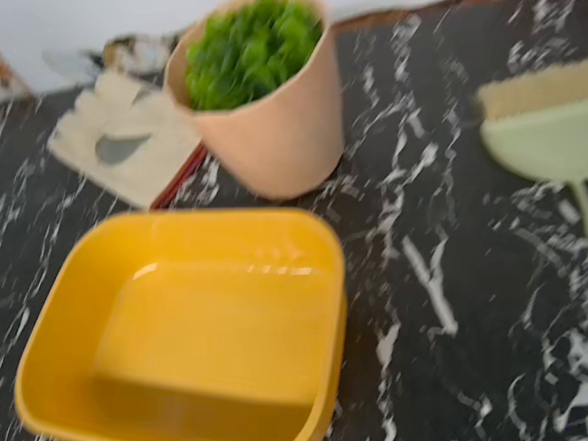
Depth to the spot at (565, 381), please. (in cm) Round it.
26
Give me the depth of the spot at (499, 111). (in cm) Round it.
36
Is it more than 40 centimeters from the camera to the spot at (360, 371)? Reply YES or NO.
NO
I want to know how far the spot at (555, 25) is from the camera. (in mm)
400
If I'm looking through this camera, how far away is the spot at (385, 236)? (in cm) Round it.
35
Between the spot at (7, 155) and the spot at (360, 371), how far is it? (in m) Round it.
0.60
